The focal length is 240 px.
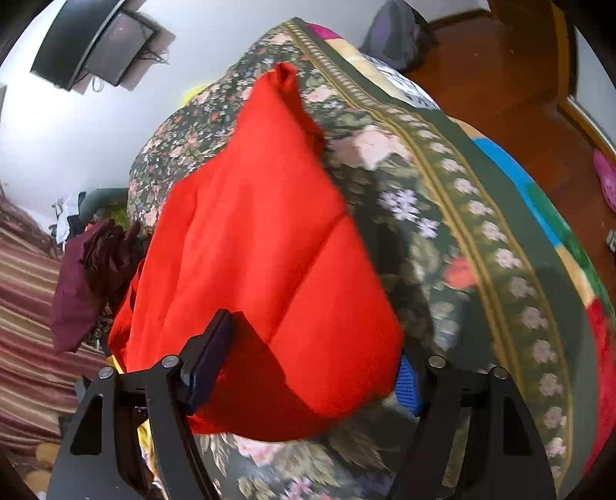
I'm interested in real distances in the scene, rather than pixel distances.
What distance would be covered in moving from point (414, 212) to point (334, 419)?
120mm

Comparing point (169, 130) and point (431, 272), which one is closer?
point (431, 272)

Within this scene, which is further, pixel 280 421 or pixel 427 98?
pixel 427 98

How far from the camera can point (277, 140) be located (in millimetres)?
122

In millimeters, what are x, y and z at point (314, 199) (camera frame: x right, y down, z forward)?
(6, -26, 108)

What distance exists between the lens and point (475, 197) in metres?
0.115

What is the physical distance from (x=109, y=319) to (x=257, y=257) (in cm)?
42.9

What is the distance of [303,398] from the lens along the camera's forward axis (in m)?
0.087

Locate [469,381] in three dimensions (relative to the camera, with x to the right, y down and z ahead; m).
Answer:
(0.062, 0.047, 0.062)

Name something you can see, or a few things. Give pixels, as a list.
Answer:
- maroon garment (89, 269)
- wooden floor (501, 85)

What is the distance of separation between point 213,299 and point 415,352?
0.338 feet

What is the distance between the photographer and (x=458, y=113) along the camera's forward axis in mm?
653

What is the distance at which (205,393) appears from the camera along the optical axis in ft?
0.230

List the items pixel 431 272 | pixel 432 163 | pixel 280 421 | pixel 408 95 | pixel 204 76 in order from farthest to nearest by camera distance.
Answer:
pixel 204 76
pixel 408 95
pixel 432 163
pixel 431 272
pixel 280 421

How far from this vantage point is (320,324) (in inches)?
3.68

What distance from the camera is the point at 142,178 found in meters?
0.552

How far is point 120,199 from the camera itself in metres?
1.278

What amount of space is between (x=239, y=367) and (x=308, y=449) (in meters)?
0.059
